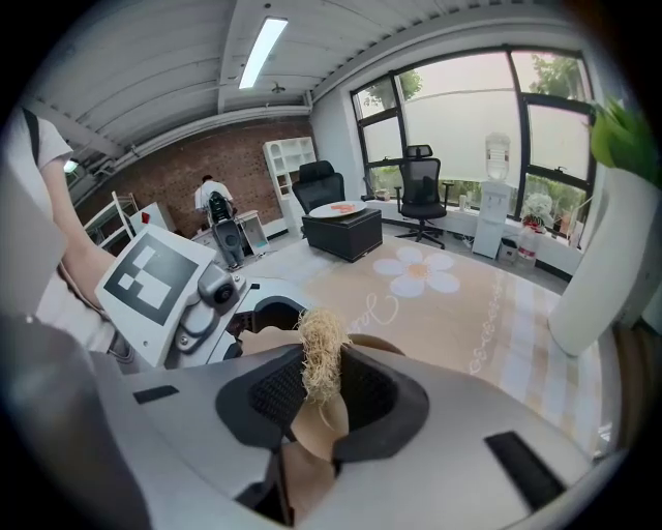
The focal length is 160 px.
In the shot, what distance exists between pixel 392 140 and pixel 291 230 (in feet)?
8.253

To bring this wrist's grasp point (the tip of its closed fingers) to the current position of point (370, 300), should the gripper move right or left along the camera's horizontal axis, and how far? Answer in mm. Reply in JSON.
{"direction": "right", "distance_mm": 79}

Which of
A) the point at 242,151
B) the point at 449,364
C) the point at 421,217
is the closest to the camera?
the point at 449,364

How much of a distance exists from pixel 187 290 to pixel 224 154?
11.250 feet

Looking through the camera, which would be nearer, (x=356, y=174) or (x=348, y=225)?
(x=348, y=225)

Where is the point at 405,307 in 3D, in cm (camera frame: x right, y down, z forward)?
(12.2, 6.2, 22.6)

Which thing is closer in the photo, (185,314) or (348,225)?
(185,314)

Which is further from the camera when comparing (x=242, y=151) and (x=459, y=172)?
(x=242, y=151)

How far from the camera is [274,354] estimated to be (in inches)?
3.05

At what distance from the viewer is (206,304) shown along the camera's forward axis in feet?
0.337

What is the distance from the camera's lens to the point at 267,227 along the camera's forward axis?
10.047 feet

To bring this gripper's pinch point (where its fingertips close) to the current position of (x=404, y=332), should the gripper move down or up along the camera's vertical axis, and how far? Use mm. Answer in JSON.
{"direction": "down", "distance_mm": 34}

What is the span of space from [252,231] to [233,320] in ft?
9.753

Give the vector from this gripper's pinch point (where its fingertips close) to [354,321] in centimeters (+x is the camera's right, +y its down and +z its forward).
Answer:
(4.6, 2.7, 12.3)

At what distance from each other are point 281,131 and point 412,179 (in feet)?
8.912

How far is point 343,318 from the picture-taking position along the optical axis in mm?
238

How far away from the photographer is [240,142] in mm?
2202

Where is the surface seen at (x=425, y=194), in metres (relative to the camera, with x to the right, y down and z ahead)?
(1.236, -0.949, 1.686)

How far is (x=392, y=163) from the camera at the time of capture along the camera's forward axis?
2.287 m

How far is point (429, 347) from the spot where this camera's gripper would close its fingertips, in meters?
0.155

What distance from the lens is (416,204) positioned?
1.724m

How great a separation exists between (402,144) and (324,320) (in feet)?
9.642

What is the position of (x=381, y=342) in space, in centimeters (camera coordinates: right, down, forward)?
(5.3, 7.4, 14.4)

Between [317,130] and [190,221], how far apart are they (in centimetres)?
312.7

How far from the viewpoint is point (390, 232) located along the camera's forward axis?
2335 millimetres

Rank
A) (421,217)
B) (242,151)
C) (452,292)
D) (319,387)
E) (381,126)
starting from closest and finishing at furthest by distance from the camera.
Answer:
(319,387) → (452,292) → (421,217) → (381,126) → (242,151)

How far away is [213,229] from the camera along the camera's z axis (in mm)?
2097
